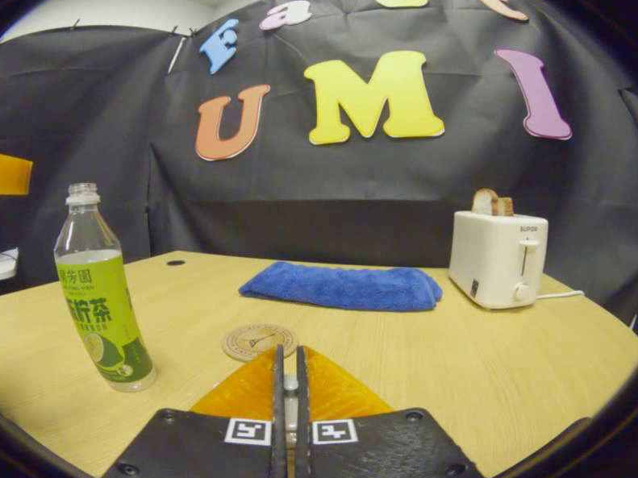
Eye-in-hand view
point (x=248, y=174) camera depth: 28.3 in
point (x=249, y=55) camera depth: 27.3 in
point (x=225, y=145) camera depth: 29.4 in
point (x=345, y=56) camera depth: 22.4 in
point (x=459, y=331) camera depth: 11.7 in
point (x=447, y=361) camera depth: 9.2 in
